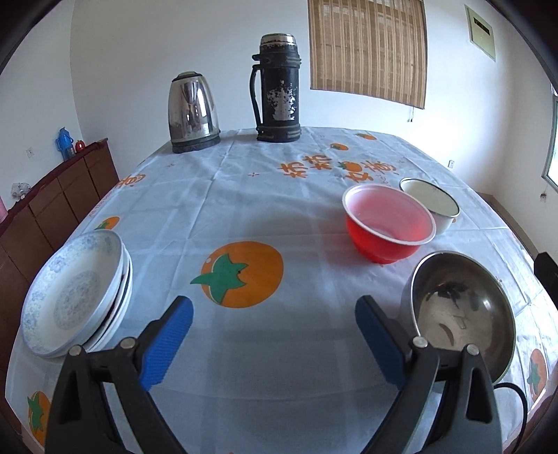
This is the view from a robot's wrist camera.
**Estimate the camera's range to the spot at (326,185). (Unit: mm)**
approximately 358 millimetres

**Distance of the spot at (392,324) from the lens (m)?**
approximately 0.077 metres

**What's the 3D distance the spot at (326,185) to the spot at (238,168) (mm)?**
approximately 188 millimetres

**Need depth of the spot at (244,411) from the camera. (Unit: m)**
approximately 0.118 metres

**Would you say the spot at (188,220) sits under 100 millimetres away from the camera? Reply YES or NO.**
NO

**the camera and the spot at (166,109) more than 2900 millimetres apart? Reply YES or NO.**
NO

